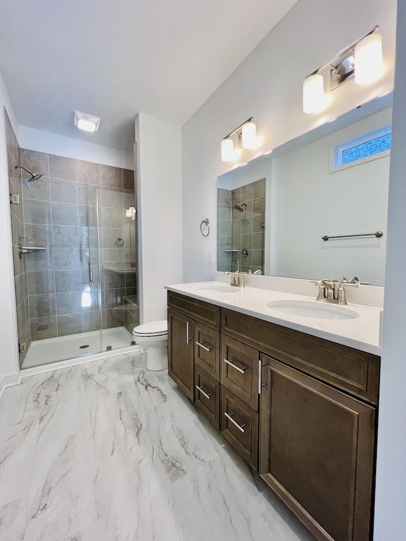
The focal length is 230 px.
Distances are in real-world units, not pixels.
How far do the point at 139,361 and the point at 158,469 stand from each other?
1.31m

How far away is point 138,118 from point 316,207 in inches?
83.7

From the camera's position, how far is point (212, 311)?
133cm

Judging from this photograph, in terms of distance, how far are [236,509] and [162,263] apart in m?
2.06

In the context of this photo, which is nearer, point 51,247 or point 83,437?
point 83,437

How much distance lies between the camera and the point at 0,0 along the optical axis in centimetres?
131

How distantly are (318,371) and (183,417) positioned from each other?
116 cm

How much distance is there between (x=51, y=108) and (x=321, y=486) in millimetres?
3418

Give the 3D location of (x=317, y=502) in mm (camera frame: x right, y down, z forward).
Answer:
(402, 815, 794)

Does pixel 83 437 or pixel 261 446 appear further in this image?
pixel 83 437

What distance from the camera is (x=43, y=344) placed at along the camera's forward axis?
278 centimetres

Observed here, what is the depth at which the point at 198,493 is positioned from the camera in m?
1.05

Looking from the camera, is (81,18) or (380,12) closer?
(380,12)

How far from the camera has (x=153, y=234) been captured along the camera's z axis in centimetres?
254

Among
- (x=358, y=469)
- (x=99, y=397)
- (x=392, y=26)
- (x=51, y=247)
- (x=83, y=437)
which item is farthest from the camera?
(x=51, y=247)

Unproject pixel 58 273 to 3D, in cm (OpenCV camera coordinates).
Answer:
(-190, 3, 296)

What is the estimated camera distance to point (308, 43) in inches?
52.0

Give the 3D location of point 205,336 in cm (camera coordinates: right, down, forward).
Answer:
(1, 41, 142)

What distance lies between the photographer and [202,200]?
2354 mm

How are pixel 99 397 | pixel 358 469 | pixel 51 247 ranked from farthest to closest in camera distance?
pixel 51 247, pixel 99 397, pixel 358 469

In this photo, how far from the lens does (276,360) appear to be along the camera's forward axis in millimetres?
932

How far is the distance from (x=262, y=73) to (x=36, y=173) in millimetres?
2694

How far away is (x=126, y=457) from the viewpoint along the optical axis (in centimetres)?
124
